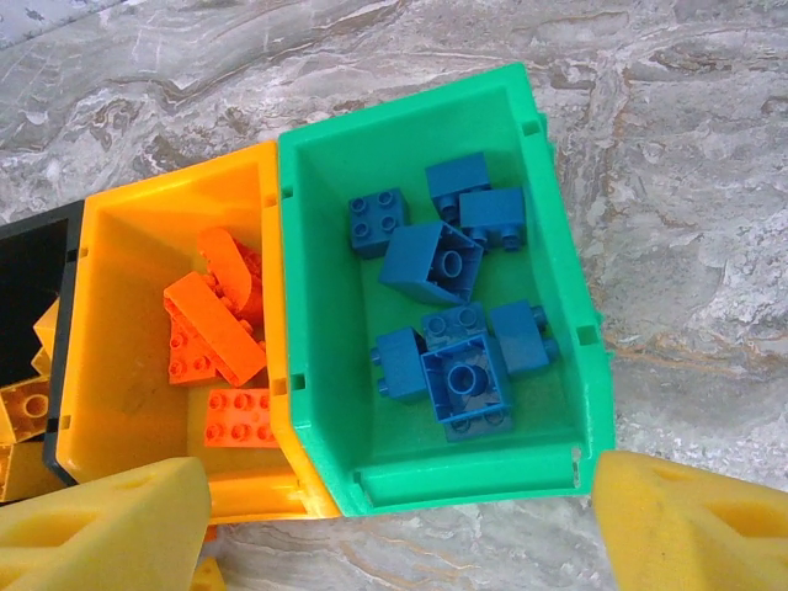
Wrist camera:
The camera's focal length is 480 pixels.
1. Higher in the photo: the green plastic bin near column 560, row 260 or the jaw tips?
the green plastic bin near column 560, row 260
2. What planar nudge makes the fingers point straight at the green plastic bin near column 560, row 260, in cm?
6.1 right and 0.7 up
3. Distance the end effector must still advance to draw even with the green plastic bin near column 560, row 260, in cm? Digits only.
10.0
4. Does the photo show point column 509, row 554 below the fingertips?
yes
